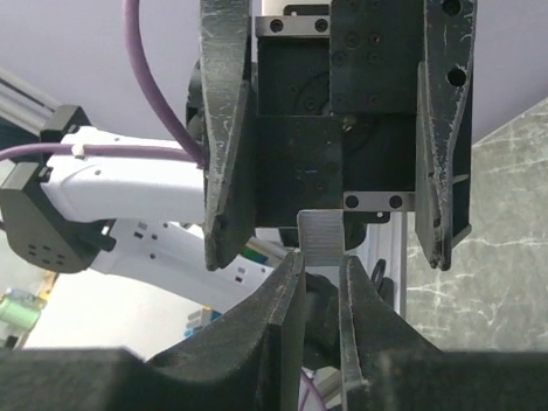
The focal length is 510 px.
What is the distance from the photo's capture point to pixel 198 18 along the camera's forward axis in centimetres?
64.4

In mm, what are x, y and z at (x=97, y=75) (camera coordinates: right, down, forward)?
(-245, -184, 750)

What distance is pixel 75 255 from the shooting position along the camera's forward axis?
0.449m

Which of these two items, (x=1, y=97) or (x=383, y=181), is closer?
(x=383, y=181)

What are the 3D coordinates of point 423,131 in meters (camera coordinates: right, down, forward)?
(0.053, -0.026, 0.175)

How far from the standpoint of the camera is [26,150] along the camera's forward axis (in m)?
0.426

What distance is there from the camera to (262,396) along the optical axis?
65mm

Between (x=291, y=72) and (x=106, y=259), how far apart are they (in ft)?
1.013

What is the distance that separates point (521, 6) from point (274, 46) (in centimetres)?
45.2

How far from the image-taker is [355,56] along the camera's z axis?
0.212 m

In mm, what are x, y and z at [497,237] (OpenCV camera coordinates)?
(250, 36, 541)

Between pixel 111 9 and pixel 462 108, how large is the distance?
59.1 centimetres

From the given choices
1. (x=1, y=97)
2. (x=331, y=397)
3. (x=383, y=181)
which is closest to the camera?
(x=383, y=181)

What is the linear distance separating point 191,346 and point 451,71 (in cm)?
15.1

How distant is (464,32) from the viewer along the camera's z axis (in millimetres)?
191

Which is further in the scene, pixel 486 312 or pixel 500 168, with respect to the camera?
pixel 500 168

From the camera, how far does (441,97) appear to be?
0.588ft

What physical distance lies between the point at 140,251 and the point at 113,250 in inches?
0.89

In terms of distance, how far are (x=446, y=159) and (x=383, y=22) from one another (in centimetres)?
7.9

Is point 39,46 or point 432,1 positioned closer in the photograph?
point 432,1

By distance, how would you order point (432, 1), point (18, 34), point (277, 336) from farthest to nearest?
point (18, 34) > point (432, 1) > point (277, 336)

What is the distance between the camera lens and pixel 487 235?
1.820 feet

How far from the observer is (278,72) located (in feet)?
0.744
